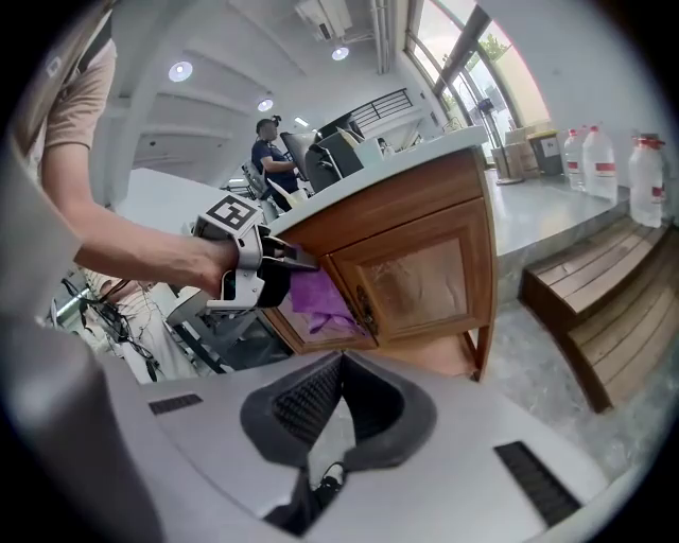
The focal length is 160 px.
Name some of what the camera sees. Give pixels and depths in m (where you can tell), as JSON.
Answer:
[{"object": "wooden bench", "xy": [605, 309]}, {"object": "cabinet door", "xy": [424, 269], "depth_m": 0.274}, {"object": "cloth", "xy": [325, 299], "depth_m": 0.277}]

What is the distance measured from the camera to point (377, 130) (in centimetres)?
437.9

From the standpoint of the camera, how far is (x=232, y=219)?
182 millimetres

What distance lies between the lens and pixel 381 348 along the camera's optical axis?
395 mm

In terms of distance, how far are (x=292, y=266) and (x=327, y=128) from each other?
1.662 metres

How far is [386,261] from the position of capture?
11.06 inches

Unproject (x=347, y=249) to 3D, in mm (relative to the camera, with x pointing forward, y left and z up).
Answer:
(281, -9, 45)

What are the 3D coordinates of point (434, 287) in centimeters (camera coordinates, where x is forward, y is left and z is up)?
(28.7, -17.9, -2.5)

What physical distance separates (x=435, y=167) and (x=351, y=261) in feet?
0.669

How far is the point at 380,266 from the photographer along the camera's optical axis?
0.289 metres

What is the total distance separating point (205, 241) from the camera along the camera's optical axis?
0.544 ft

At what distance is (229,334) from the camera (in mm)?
807

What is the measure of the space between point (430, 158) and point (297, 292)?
28.1 centimetres

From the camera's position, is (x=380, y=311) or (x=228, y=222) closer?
(x=228, y=222)

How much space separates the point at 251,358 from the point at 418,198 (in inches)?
48.73

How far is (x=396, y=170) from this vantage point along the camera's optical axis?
0.627ft

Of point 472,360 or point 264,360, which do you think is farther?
point 264,360

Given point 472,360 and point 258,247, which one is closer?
point 258,247
